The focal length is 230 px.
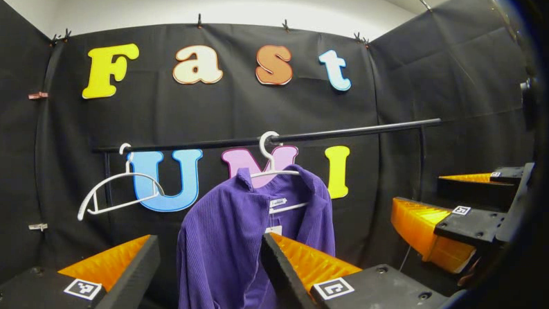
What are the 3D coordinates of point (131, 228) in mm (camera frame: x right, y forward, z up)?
(-622, 816, -418)

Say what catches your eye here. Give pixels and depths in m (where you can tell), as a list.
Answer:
- white hanger (273, 171)
- purple corduroy shirt (228, 257): 0.407 m
- black rail (321, 134): 0.473 m

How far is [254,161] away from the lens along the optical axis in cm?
97.5

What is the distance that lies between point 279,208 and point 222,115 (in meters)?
0.627

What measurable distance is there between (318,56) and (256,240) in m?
1.159

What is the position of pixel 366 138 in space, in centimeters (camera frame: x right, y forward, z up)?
(52.0, 116.0, 8.6)

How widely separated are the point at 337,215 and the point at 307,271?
3.668ft

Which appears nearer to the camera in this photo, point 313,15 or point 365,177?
point 365,177

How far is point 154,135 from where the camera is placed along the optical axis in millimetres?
856

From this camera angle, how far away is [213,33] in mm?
990

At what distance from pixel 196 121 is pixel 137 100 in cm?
30.4

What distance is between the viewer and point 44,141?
61.5 centimetres

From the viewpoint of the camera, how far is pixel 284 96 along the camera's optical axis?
3.530 ft

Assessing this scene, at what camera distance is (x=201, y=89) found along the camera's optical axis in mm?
945

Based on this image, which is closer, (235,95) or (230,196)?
(230,196)

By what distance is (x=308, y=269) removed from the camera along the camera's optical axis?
10.6cm

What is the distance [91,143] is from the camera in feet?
2.456

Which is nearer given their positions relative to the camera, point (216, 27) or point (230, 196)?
point (230, 196)
